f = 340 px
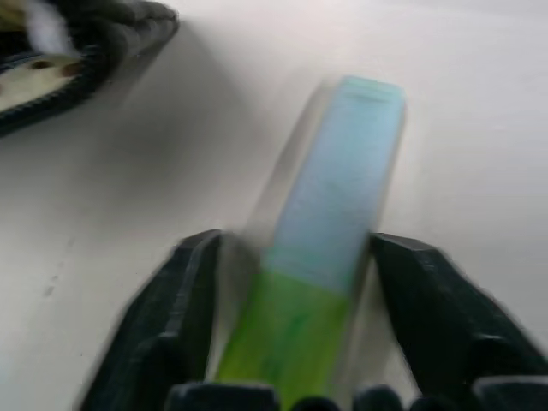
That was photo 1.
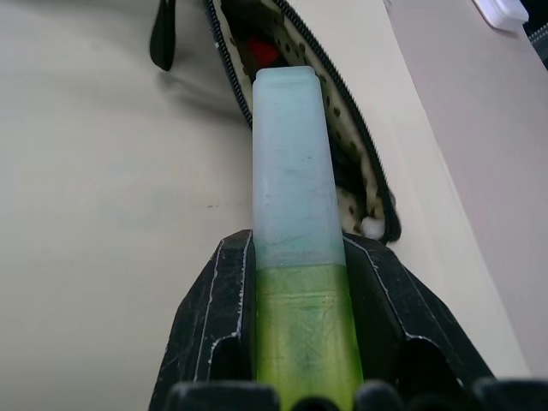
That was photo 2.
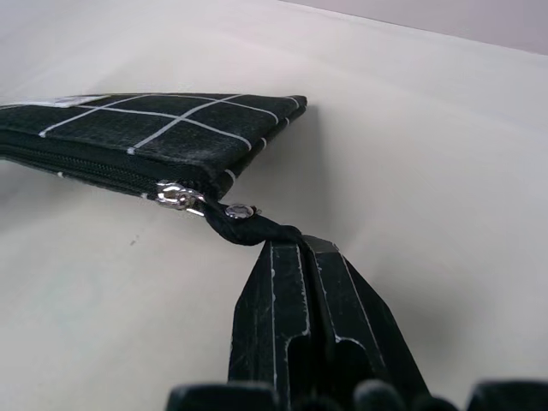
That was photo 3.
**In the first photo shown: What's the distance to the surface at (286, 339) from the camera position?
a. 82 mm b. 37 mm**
a.

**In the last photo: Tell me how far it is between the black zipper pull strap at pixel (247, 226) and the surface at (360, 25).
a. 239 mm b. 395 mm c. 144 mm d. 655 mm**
a.

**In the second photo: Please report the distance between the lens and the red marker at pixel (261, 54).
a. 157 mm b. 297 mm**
a.

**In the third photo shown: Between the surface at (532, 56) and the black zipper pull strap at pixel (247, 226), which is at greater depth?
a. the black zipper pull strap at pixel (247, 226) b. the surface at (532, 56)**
b.

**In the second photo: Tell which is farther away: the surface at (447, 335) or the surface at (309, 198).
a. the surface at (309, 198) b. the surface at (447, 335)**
a.

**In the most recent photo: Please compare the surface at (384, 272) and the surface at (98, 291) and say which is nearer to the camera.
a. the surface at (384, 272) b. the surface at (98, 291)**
a.

